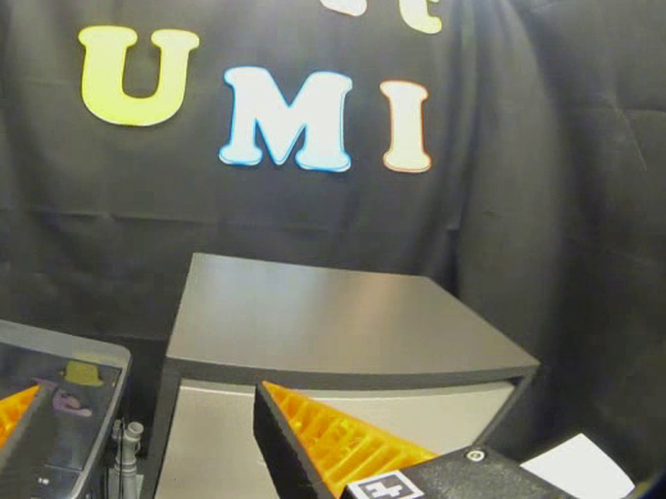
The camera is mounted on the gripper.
Question: I want to know how far pixel x=386, y=103 is from the camera. In mm, please.
Answer: 1175 millimeters

Question: Give me the depth of the squat grey cabinet at x=334, y=344. In mm, please.
Answer: 395 millimeters

Question: please estimate depth for pixel x=395, y=121
In mm, please.
Answer: 1189 millimeters

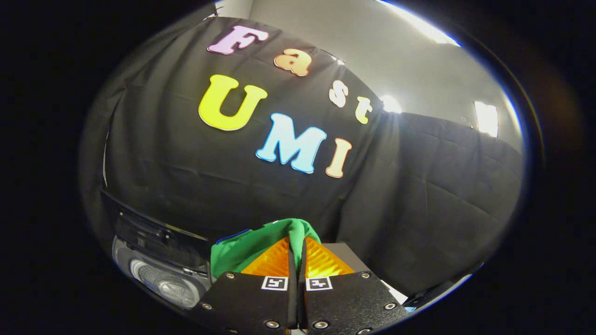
Question: I want to know how far pixel x=344, y=181 is from the camera. In mm, please.
Answer: 1121 millimeters

Question: Give me the depth of pixel x=337, y=161. In mm, please.
Answer: 1033 millimeters

Question: please estimate depth for pixel x=318, y=170
In mm, please.
Answer: 984 millimeters

